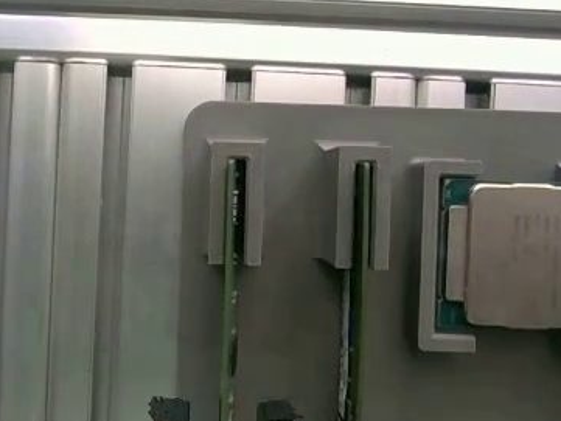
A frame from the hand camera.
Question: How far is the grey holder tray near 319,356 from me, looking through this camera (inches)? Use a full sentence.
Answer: The camera sees the grey holder tray near 319,356 at a depth of 7.9 inches.

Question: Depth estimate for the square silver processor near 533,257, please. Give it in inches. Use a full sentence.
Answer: The square silver processor near 533,257 is at a depth of 7.6 inches.

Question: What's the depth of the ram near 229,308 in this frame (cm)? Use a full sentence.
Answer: The z-distance from the camera to the ram near 229,308 is 17.6 centimeters.

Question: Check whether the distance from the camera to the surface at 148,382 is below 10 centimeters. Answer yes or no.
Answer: No.

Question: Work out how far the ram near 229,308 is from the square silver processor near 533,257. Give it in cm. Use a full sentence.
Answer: The square silver processor near 533,257 lies at a distance from the ram near 229,308 of about 9.2 centimeters.

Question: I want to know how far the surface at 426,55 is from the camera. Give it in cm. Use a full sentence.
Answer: Measured from the camera, the surface at 426,55 is 21.1 centimeters away.

